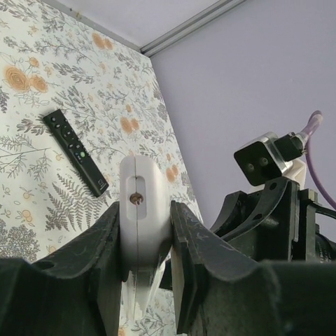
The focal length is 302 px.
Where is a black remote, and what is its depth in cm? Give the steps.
Position in the image: (74, 152)
Opposite edges: (50, 113), (104, 192)
Size in the image = √((104 - 50)² + (192 - 113)²) = 96 px
Actual size ≈ 15.1 cm
Depth = focal length · actual size / size in the image = 302 · 15.1 / 96 = 47.5 cm
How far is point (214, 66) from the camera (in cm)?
83.5
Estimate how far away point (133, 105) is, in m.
0.716
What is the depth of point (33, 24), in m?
0.506
